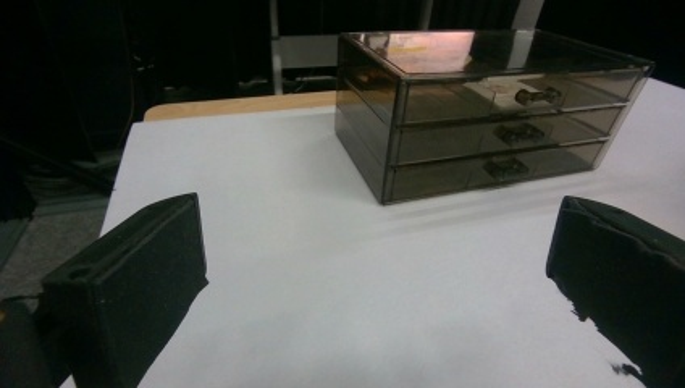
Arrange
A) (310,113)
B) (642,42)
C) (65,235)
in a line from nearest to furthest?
(310,113) → (642,42) → (65,235)

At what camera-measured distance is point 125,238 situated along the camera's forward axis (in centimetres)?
6.5

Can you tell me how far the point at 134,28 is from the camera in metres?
1.552

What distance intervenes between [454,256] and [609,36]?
1161 millimetres

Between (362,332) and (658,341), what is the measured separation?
15.1cm

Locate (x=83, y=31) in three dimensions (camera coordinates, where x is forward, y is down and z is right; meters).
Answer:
(1.062, -0.497, -0.792)

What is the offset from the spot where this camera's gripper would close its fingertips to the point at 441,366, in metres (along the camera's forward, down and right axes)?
(0.070, 0.083, 0.043)

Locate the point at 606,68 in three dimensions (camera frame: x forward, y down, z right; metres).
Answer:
(0.281, -0.101, 0.213)

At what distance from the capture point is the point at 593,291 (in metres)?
0.076

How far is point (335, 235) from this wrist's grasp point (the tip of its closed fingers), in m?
0.147

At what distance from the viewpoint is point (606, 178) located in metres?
0.335

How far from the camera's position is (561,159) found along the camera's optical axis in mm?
325

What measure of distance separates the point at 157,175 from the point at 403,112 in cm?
22.0

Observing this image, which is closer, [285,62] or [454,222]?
[454,222]

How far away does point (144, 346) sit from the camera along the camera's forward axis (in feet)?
0.214

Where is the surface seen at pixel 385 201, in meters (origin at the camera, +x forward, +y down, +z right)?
(0.286, 0.006, 0.035)

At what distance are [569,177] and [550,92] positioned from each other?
105mm

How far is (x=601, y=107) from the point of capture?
302 mm

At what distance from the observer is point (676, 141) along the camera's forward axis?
1.333 feet

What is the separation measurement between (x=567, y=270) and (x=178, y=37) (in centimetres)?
187.2

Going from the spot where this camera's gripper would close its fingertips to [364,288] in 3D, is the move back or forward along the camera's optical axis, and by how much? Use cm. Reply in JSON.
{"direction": "forward", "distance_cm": 10.8}

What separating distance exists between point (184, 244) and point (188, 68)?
6.073 feet

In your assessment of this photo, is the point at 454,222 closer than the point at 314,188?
Yes

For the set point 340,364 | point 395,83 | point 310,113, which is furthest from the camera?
point 310,113

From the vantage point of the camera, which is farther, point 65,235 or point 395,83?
point 65,235

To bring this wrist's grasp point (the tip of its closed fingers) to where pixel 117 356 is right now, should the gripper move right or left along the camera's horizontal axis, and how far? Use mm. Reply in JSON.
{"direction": "left", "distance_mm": 47}

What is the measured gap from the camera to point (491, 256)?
24.8 cm
